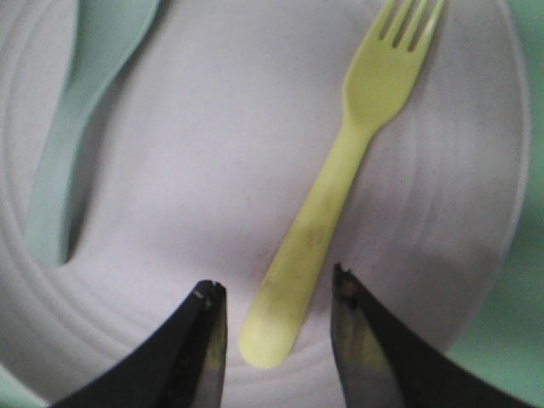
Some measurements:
1. If this picture were rotated 90 degrees counterclockwise, which of the fork seen at (340, 183) or the spoon seen at (85, 102) would be further left?
The spoon.
2. From the camera's viewpoint, on which side of the fork seen at (340, 183) is the spoon seen at (85, 102) not located: right or left?
Right.
3. If crop_x is updated from the fork seen at (340, 183)'s center x to the spoon seen at (85, 102)'s center x, does the crop move toward the left or right?
Left.
